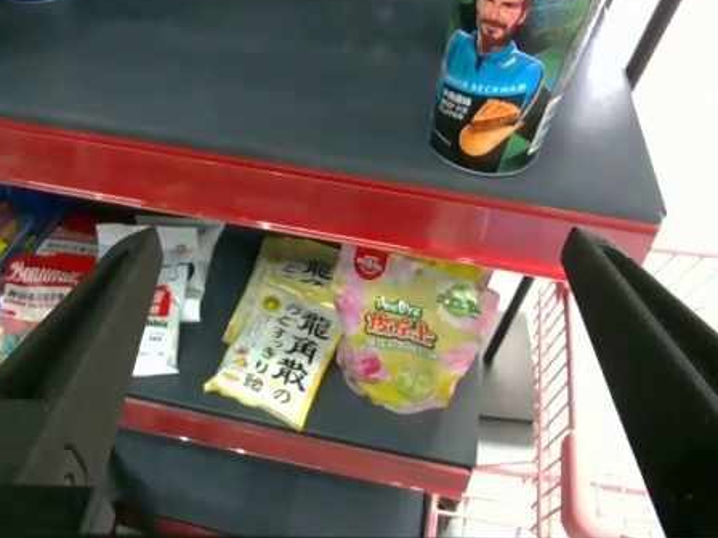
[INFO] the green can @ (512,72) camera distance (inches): 10.2
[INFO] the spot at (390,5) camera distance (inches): 17.8
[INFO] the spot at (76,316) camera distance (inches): 3.5
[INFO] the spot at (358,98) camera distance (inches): 13.9
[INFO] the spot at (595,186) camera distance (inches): 12.2
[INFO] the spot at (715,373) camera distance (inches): 3.6
